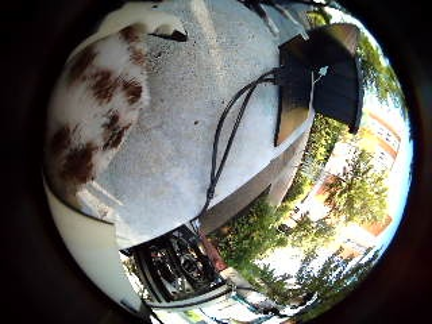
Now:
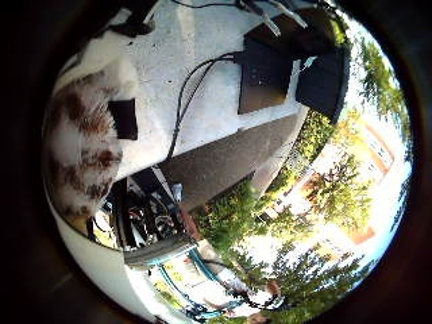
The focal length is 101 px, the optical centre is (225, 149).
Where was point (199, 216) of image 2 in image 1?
[217, 238]
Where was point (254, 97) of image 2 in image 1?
[288, 124]
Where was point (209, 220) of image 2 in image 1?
[229, 242]
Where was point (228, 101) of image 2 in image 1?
[265, 135]
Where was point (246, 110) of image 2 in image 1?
[281, 139]
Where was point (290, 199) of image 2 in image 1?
[308, 205]
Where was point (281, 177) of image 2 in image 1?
[296, 185]
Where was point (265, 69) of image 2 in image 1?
[296, 88]
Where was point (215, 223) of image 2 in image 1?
[235, 244]
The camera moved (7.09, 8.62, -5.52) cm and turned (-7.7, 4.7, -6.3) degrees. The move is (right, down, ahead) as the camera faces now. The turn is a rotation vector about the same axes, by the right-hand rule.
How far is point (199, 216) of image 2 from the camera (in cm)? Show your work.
Match in image 1: (217, 238)
Lens distortion: too large to triangulate
Depth ≈ 160.0 cm
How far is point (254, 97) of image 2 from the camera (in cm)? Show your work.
Match in image 1: (288, 124)
Lens distortion: too large to triangulate
Depth ≈ 31.4 cm
